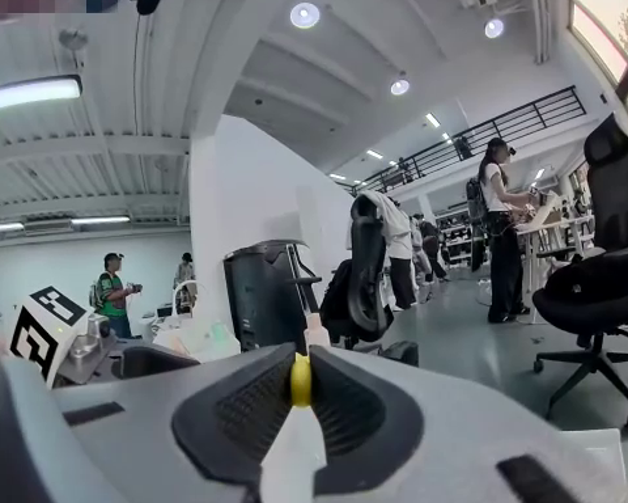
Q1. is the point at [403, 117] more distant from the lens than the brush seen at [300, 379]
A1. Yes.

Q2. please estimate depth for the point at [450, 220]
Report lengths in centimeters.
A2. 523 centimeters.

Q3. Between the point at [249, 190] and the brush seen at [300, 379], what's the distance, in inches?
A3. 119 inches.

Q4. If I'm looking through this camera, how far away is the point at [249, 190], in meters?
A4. 2.78 meters.

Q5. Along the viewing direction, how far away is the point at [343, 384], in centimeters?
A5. 7 centimeters.

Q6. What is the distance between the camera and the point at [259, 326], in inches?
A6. 57 inches.

